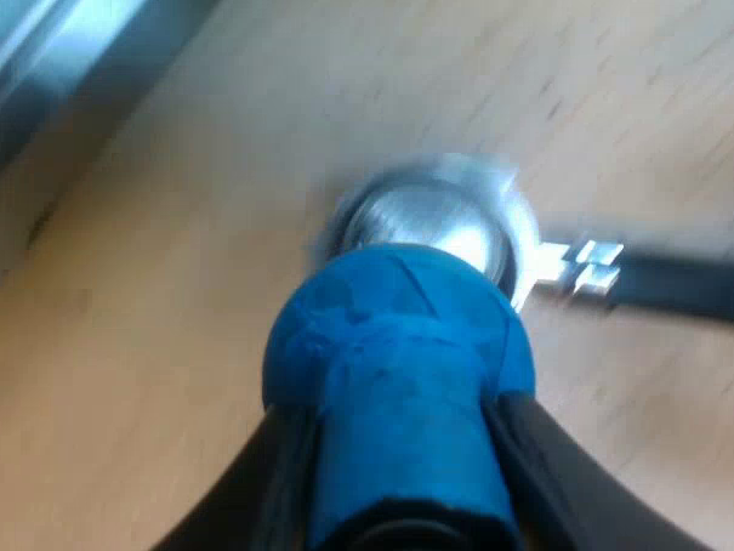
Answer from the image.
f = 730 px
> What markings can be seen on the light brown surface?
The surface has small, dark flecks scattered across it.
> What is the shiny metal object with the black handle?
A portafilter
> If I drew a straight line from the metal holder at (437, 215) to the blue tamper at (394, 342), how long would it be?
11.4 cm.
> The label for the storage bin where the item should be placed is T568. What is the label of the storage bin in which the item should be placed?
T568
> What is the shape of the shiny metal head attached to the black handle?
The shiny metal head is round.
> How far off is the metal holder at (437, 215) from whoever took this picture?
21.8 cm.
